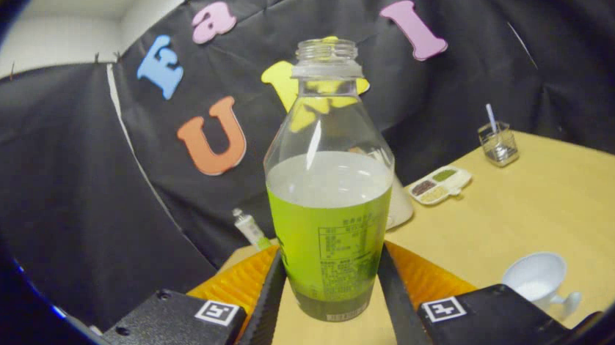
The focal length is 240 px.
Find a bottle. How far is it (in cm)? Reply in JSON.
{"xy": [328, 159], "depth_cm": 9.4}
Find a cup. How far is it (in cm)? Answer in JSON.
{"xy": [497, 141], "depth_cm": 51.4}
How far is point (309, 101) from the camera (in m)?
0.101
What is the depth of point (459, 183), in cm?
54.5
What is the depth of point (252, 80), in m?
0.847
